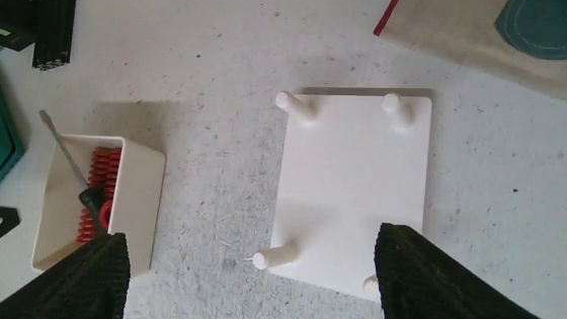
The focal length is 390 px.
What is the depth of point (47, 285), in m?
0.065
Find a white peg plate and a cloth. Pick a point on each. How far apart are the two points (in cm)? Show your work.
White peg plate: at (349, 175), depth ~ 32.6 cm
Cloth: at (485, 2), depth ~ 30.5 cm
Difference in the image plane ~ 17.2 cm
Depth difference = 32.6 - 30.5 = 2.1 cm
Total distance = sqrt(difference in the image plane**2 + depth difference**2) = sqrt(17.2**2 + 2.1**2) = 17.3 cm
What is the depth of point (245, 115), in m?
0.402
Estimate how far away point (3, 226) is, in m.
0.352
